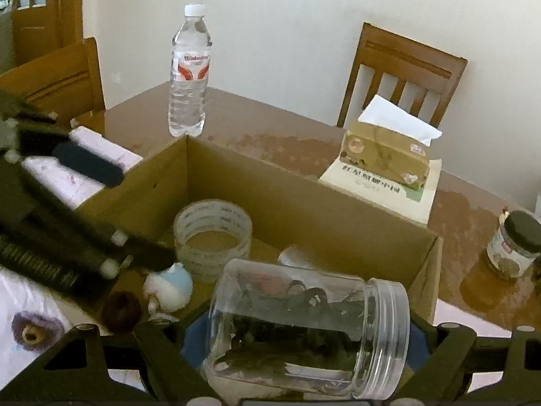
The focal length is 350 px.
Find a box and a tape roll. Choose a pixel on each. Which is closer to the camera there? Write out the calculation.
Box: pixel (378, 150), depth ~ 48.8 cm
Tape roll: pixel (209, 215), depth ~ 37.4 cm
Compare the depths: 37.4 < 48.8
Closer to the camera: tape roll
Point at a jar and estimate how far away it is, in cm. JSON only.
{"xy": [286, 328], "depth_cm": 11.3}
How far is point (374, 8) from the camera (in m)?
1.020
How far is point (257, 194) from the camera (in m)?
0.358
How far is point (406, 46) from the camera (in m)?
1.036
